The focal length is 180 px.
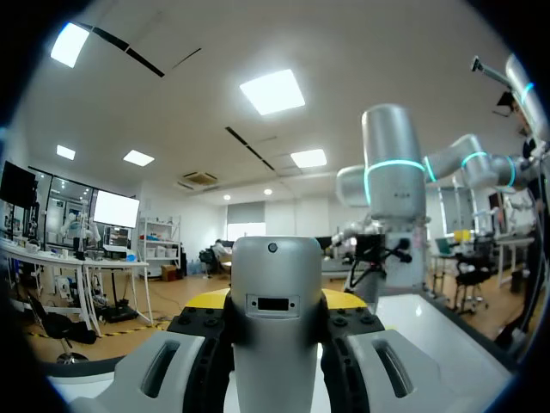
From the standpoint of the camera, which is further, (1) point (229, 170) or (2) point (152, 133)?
(1) point (229, 170)

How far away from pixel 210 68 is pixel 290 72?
2.762 ft

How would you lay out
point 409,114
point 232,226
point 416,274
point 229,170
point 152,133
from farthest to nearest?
point 232,226
point 229,170
point 152,133
point 409,114
point 416,274

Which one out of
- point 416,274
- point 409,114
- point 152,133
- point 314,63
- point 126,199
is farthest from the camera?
point 152,133

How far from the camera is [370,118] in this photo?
238 mm

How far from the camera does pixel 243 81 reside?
5.267 ft

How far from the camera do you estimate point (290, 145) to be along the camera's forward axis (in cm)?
303.7

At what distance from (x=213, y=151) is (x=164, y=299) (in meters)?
2.747

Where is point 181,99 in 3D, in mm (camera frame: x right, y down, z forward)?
(-1209, -1408, 1697)

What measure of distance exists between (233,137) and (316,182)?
2.573 meters

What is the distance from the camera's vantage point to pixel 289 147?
3.081m

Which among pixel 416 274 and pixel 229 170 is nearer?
pixel 416 274

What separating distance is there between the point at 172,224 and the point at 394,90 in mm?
5584

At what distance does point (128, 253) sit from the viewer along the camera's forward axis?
4.794 feet

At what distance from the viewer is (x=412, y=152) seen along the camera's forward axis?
0.201m

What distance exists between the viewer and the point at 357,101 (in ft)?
6.104

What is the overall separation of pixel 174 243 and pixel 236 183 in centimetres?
239.4

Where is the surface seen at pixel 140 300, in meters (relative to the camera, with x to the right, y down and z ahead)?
(-2.213, 1.400, 2.022)

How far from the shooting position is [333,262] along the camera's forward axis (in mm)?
2089

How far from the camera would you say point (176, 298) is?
8.335 ft

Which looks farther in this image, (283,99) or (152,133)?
(152,133)

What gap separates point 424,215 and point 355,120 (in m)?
2.625

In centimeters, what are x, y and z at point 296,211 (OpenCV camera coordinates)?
(50.9, -4.9, 524.3)
